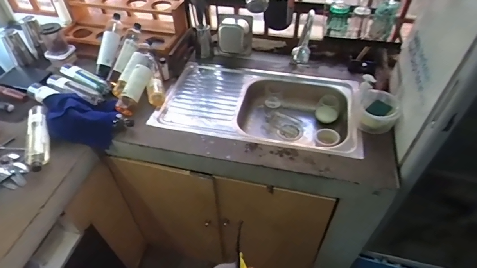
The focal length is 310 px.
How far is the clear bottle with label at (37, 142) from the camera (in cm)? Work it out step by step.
Edges: (37, 105), (37, 171)
Actual size ≈ 22.1 cm
Size in the image = 171 − 105 = 66 px
Distance = focal length × actual size / size in the image = 310 × 22.1 / 66 = 103.8 cm
